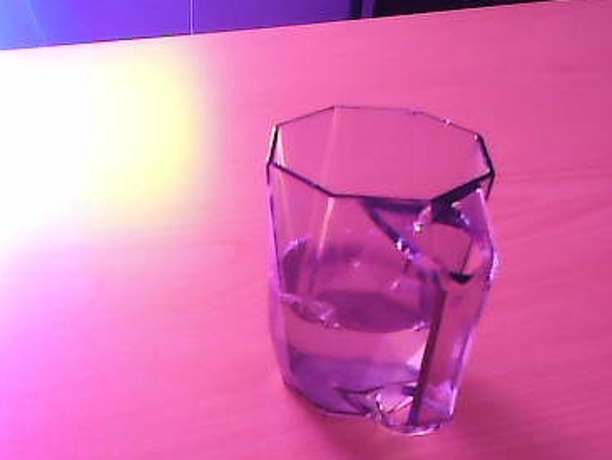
What margin of depth does the surface at (x=549, y=156) have over the mug at pixel (x=382, y=266)? [centimetres]
28.3
How far back from the lens is the surface at (x=315, y=377)? [centimetres]
29.2
In terms of distance from the camera, does the surface at (x=244, y=288) exceed the surface at (x=7, y=99)? True or false?
false
How far into the scene is the surface at (x=576, y=251), counting from the camera? [centimetres]
42.2
how much deeper in the frame is the surface at (x=569, y=367) than the surface at (x=315, y=230)
[centimetres]
8.4
